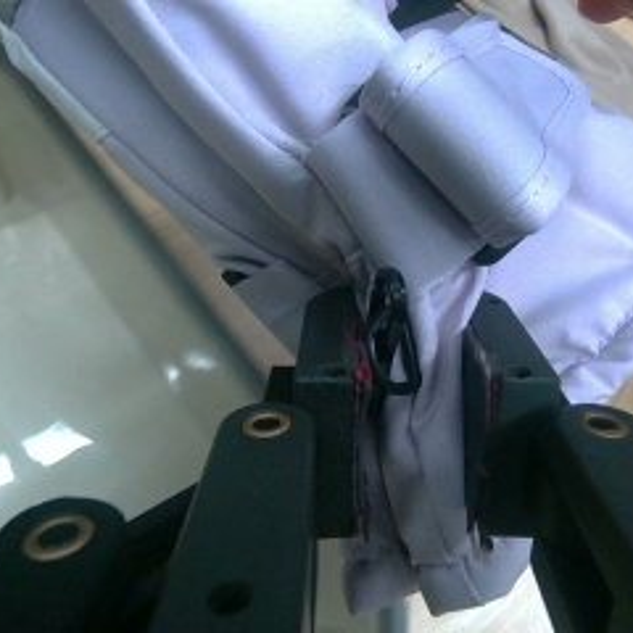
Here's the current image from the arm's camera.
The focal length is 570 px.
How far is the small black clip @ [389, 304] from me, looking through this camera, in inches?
Depth: 3.4 inches.
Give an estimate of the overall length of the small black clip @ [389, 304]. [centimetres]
That's around 1.9 centimetres.
